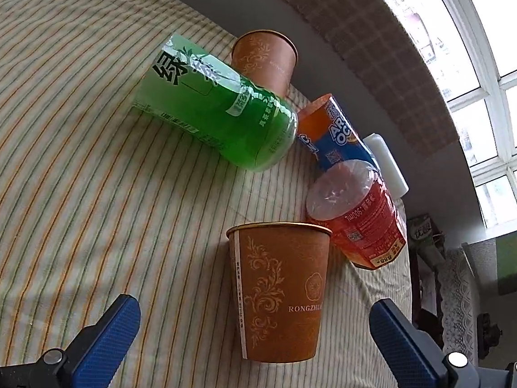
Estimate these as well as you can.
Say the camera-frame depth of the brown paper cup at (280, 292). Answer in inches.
6.1 in
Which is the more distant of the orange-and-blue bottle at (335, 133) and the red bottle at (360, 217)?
The orange-and-blue bottle
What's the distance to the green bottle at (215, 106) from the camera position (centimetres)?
17.2 cm
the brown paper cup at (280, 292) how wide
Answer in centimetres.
5.6 cm
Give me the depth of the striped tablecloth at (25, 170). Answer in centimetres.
11.9 cm
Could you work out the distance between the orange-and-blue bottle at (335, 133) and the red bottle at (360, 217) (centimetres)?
10.5 cm
